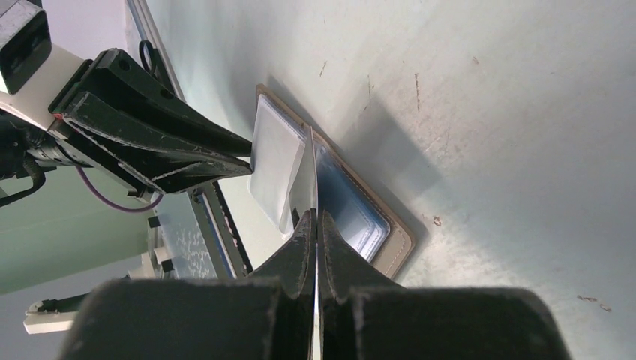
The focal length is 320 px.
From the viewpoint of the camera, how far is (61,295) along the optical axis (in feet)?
5.585

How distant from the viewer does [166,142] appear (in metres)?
0.232

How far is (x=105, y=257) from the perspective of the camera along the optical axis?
5.978ft

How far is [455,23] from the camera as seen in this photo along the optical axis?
11.9 cm

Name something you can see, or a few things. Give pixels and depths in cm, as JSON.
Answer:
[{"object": "wallet", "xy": [401, 240], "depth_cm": 15.4}]

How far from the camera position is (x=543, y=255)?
0.111 metres

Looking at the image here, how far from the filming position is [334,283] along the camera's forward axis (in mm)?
71

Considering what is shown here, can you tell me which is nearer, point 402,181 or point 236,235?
point 402,181

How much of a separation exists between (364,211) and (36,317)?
1101 mm

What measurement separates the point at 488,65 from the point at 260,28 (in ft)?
0.565

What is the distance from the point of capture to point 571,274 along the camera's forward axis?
0.105 metres

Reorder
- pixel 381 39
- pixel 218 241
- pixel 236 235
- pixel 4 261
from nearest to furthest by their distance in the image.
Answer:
pixel 381 39
pixel 236 235
pixel 218 241
pixel 4 261

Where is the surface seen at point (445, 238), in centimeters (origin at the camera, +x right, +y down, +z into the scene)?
(5.5, 2.6, 14.2)

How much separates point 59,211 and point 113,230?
313 mm

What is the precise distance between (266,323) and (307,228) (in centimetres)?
8.6

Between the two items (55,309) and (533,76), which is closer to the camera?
(533,76)

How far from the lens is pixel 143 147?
0.735 ft

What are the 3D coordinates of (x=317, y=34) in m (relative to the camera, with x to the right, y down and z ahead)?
(-0.002, -0.083, 0.183)
